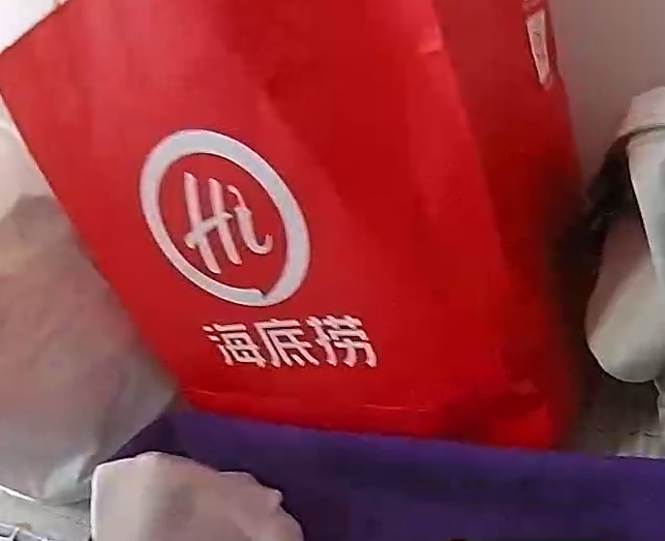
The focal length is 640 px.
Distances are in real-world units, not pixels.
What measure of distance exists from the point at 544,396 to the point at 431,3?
0.165 meters

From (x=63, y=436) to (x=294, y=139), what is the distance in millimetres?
255

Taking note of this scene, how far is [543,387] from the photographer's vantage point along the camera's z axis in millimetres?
252

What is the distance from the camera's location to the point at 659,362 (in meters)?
0.227

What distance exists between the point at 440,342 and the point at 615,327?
2.84 inches

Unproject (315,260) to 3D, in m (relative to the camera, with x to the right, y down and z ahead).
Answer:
(-0.007, -0.004, 0.253)

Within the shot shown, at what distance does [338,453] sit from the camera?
0.305m

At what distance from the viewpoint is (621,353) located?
0.772 ft

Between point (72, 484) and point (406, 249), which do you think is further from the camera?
point (72, 484)

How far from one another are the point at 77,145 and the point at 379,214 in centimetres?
15.4

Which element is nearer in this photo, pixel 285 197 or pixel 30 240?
pixel 285 197

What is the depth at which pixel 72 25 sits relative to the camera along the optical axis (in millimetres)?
241

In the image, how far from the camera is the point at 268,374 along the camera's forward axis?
316 mm

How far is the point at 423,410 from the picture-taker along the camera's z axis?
0.276 metres

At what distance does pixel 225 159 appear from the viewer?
244 millimetres

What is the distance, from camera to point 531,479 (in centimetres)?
24.4

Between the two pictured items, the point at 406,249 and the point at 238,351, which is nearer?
the point at 406,249

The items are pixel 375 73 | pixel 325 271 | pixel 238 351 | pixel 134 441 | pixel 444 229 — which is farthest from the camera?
pixel 134 441

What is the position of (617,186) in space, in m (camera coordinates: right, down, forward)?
(0.122, -0.041, 0.260)

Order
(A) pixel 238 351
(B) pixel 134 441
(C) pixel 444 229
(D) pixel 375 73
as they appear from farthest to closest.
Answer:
(B) pixel 134 441 → (A) pixel 238 351 → (C) pixel 444 229 → (D) pixel 375 73

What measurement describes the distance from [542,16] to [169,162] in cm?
16.4

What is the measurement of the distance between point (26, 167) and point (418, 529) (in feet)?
1.188

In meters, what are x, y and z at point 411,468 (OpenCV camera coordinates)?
(0.035, 0.090, 0.281)
